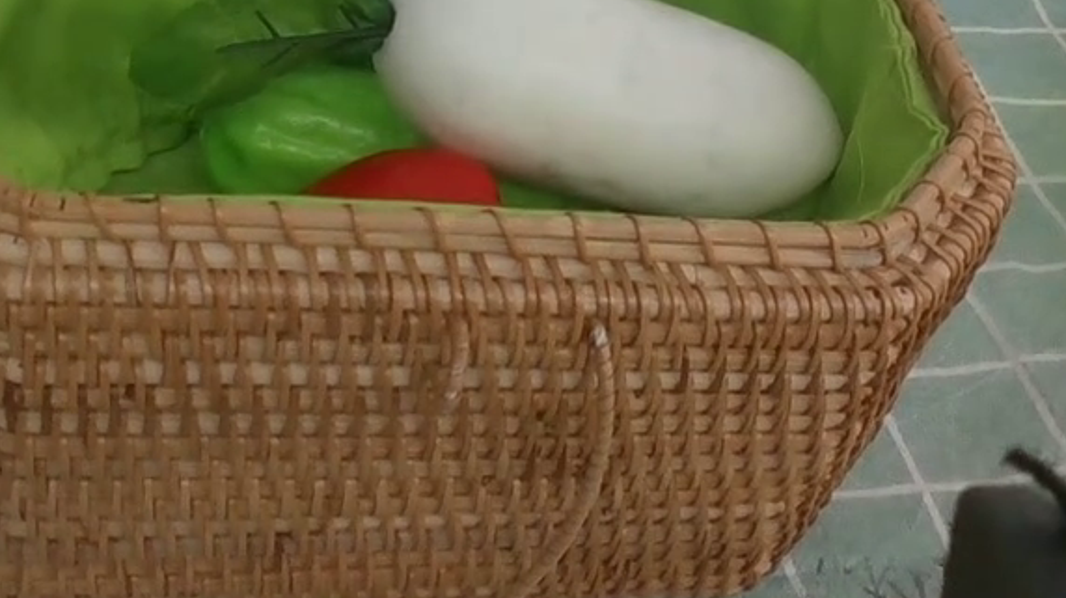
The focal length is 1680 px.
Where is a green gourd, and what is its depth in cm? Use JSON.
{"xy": [295, 127], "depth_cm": 41.4}
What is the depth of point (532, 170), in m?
0.418
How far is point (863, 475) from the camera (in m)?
0.487
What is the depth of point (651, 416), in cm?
36.8
